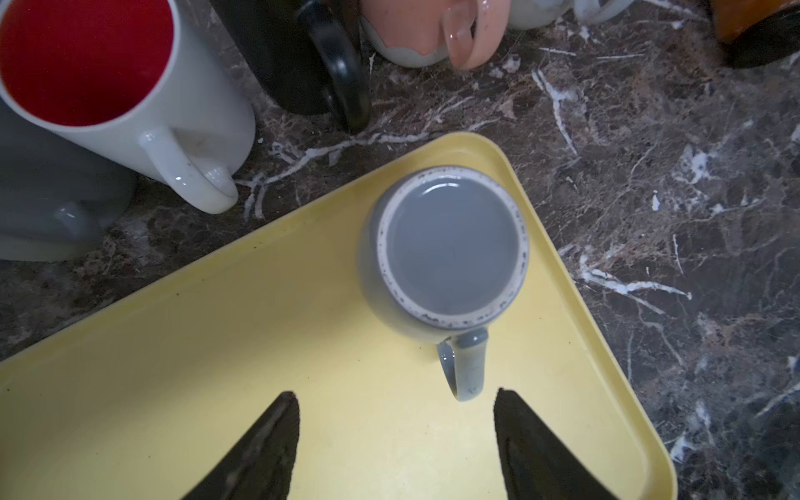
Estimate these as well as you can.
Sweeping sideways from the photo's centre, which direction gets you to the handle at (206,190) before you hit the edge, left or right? Left
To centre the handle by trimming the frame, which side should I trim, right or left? Right
